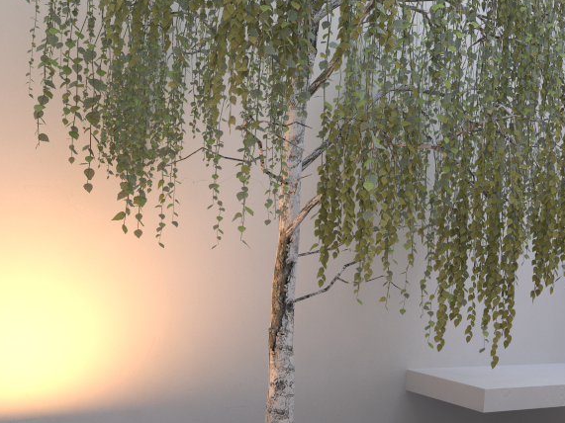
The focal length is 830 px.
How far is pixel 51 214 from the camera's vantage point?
11.6 feet

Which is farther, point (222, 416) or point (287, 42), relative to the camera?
point (222, 416)

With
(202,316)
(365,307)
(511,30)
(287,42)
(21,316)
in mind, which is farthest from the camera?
(365,307)

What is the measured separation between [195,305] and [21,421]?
739 mm

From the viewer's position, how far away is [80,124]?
11.8 ft

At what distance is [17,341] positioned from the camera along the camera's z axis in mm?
3489

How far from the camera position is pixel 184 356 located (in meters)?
3.70

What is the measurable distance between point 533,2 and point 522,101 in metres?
0.54

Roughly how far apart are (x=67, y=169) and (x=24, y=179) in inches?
5.8

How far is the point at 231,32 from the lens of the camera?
2.27 metres

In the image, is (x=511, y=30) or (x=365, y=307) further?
(x=365, y=307)

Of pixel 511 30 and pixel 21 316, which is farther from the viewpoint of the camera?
pixel 21 316

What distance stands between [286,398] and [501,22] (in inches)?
61.9

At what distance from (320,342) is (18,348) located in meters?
1.17

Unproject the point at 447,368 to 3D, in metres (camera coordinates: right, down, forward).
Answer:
(0.80, 0.78, 4.12)

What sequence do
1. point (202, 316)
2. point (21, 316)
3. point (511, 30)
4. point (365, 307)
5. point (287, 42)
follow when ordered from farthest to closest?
1. point (365, 307)
2. point (202, 316)
3. point (21, 316)
4. point (511, 30)
5. point (287, 42)

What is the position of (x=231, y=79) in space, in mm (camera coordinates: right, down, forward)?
(-127, -334, 2308)

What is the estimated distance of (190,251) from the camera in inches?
146

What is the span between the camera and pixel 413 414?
4.07 meters

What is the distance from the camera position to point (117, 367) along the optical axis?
3604mm

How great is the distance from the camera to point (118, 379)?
3.60 m

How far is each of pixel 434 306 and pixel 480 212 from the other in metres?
1.74

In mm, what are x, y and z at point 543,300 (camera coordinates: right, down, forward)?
(1383, 478, 4371)
